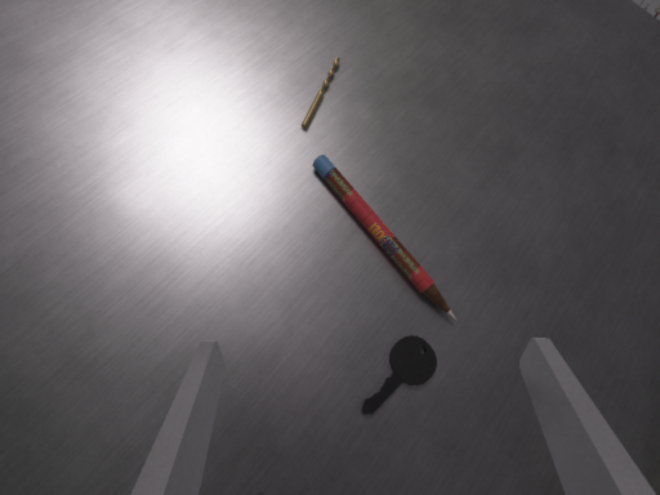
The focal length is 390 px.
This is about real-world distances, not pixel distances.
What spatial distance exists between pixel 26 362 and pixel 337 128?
0.213 meters

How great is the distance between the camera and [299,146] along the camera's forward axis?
248mm

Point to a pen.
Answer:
[380, 232]

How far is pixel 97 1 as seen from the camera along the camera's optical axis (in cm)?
25.8

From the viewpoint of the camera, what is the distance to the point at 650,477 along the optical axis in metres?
0.216

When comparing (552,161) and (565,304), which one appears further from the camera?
(552,161)

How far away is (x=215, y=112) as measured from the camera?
24.5cm

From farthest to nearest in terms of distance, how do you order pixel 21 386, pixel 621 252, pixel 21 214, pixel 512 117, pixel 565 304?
pixel 512 117
pixel 621 252
pixel 565 304
pixel 21 214
pixel 21 386

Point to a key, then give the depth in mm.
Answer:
(404, 370), 209 mm

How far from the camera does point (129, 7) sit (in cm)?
26.1

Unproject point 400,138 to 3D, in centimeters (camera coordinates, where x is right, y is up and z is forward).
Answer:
(4.8, 7.4, 26.4)

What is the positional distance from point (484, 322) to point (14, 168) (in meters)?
0.279

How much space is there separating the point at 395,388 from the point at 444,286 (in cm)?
6.7

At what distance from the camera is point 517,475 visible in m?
0.205

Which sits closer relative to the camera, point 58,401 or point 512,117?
point 58,401

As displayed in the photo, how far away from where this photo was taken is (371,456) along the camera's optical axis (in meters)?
0.195

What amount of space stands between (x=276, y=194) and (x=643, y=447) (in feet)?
0.847

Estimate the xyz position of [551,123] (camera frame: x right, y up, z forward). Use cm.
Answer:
(16.7, 9.4, 29.3)

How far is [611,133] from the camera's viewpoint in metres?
0.300
